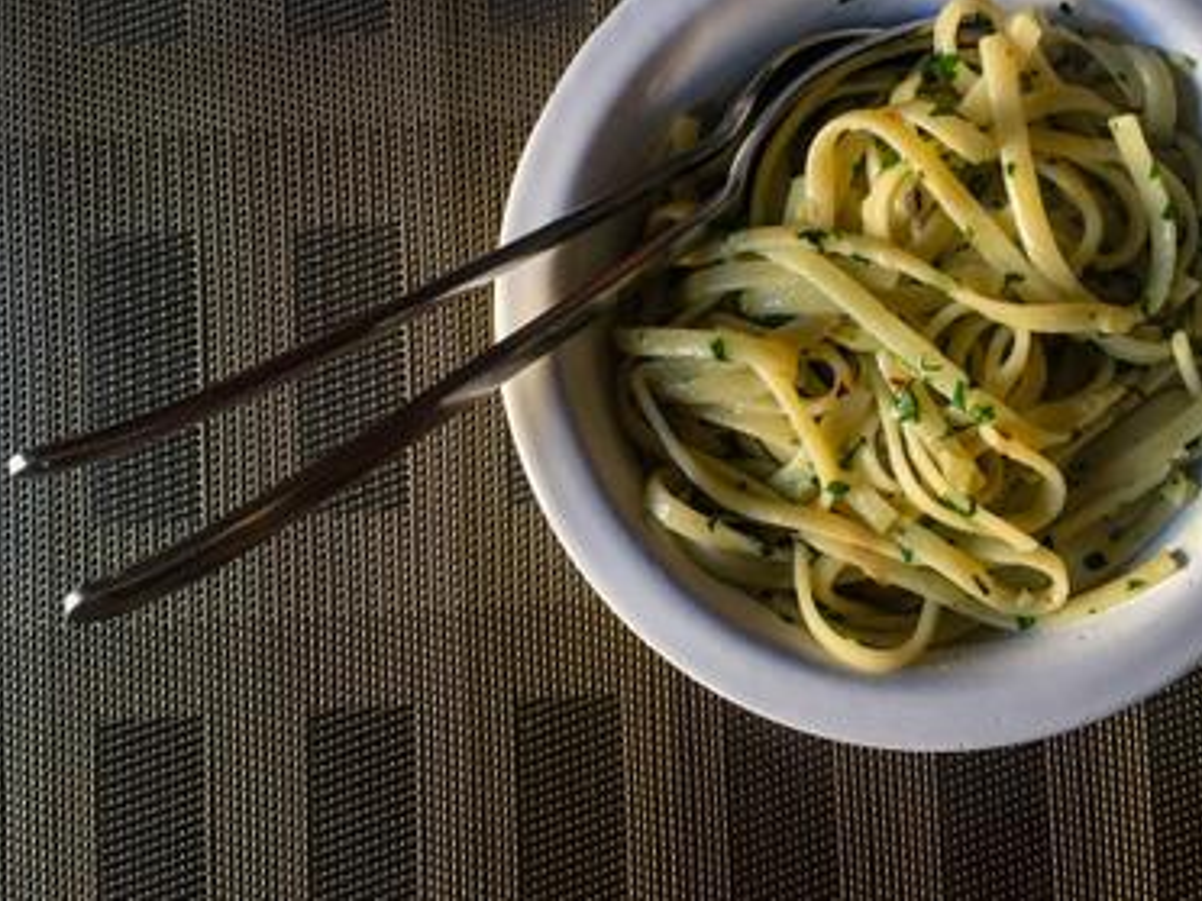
What does the pasta measure across?
Answer:
~13.8 cm
